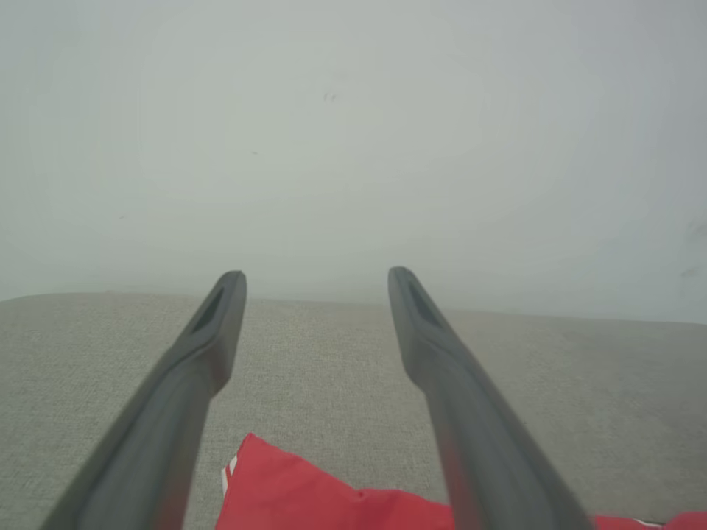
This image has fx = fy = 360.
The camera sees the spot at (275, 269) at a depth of 62.4 centimetres.
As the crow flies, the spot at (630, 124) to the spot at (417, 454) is 63.3 centimetres.
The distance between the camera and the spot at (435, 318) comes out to 8.7 centimetres.
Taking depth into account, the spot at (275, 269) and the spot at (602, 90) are 59.7 centimetres apart.
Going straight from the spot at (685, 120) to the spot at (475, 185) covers 37.1 centimetres.
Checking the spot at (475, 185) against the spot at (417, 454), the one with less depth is the spot at (417, 454).
